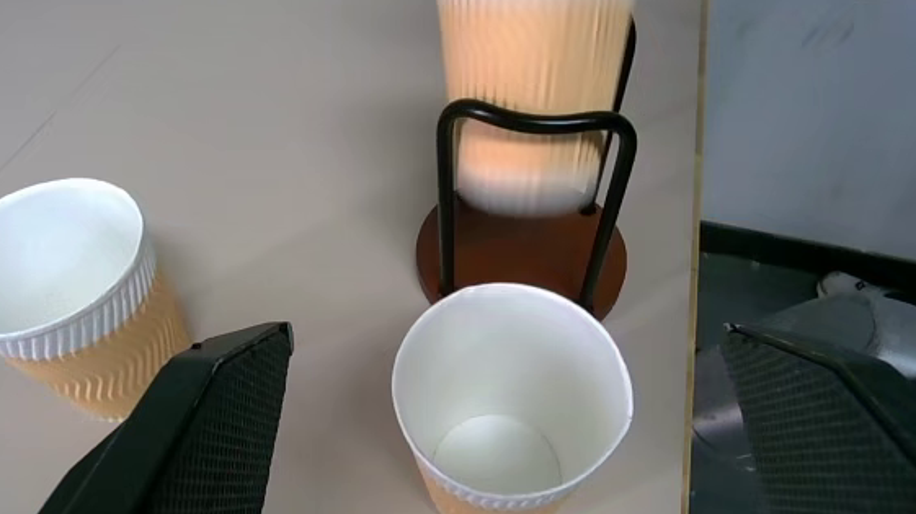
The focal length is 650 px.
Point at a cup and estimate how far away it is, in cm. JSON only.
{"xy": [49, 276], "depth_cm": 25.8}
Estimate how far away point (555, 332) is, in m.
0.220
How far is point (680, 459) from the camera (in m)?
0.265
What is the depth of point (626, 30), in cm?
23.2
